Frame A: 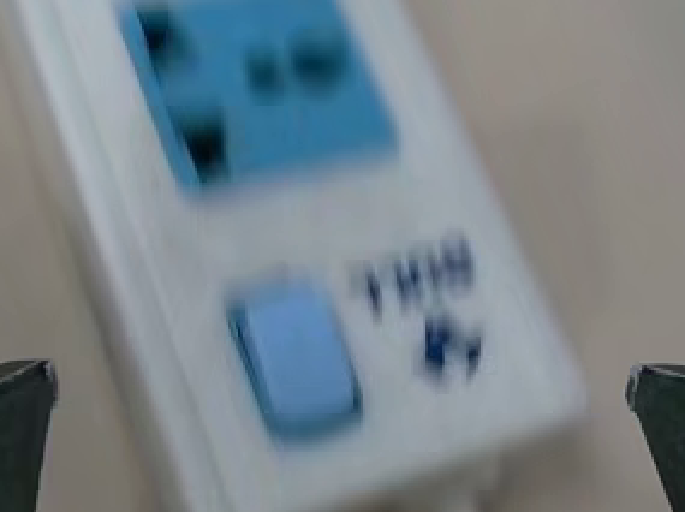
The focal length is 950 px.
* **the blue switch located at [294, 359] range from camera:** 138 millimetres
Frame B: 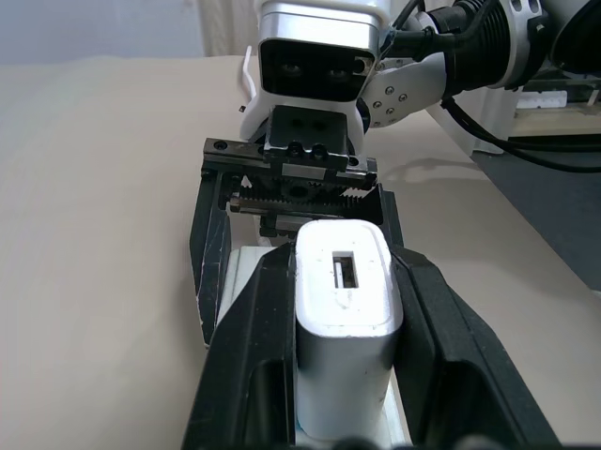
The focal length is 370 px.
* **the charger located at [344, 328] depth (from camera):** 72 millimetres
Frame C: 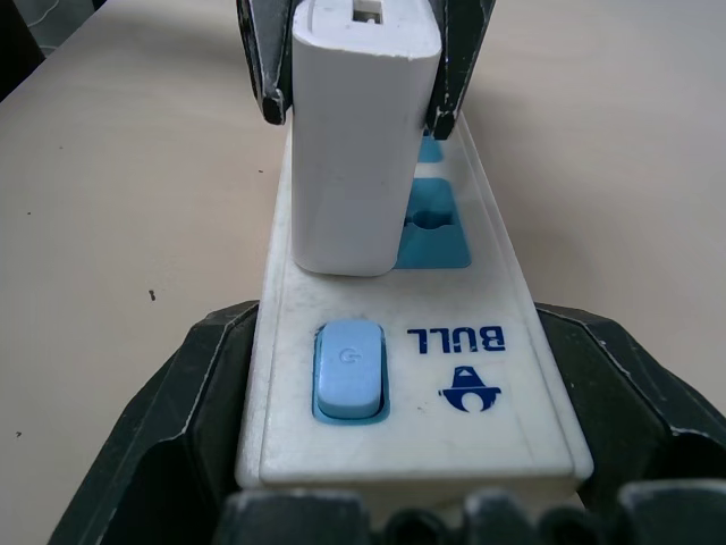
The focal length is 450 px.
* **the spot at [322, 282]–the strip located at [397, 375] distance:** 24 millimetres
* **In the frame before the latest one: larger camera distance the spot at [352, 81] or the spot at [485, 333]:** the spot at [352, 81]
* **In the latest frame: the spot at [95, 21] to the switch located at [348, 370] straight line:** 277 millimetres
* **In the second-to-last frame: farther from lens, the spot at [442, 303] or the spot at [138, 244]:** the spot at [138, 244]
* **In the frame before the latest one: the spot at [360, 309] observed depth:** 75 millimetres
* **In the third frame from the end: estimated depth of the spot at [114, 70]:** 154 millimetres
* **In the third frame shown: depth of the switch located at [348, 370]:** 72 millimetres
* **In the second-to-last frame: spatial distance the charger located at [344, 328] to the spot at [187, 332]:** 127 millimetres
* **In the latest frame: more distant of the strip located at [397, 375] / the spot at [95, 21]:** the spot at [95, 21]
